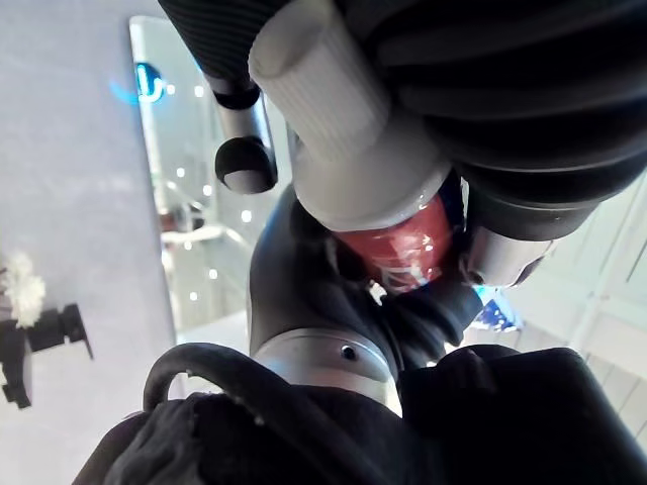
**Question:** Tell me the distance between the point at x=487, y=274 and the white ribbed cap located at x=324, y=96. I need it in centimetres. Digits only.
**Answer:** 8.5

**Question:** Tell me the distance between the point at x=63, y=409 and the point at x=338, y=41. I need it in centimetres. Digits only.
**Answer:** 69.9

**Question:** Tell me the distance between the point at x=169, y=125 and the point at x=108, y=198. I need it in centimetres. Digits only.
**Answer:** 13.8

**Question:** Tell me the distance between the point at x=295, y=57 and the point at x=576, y=403. I need it in centimetres. Digits only.
**Answer:** 10.6

**Question:** What's the range from the camera to the white ribbed cap located at x=324, y=96 in centimetres? Digits only.
**Answer:** 7.0

